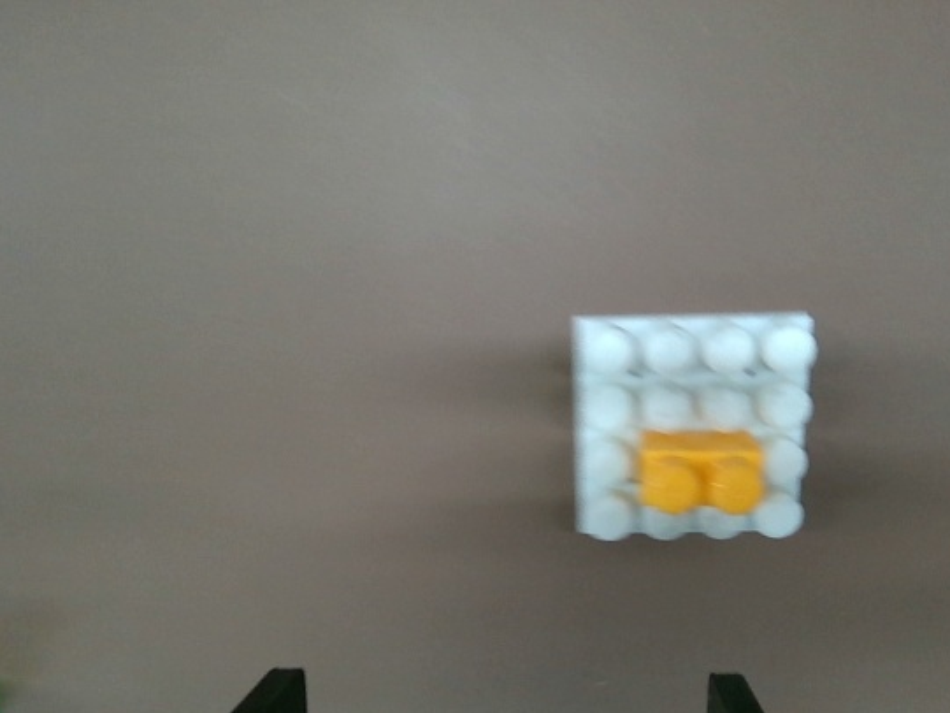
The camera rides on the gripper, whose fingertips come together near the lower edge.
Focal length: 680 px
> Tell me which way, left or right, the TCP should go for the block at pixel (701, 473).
Right, no doubt.
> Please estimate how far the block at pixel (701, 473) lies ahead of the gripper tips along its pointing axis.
Still 7.7 inches.
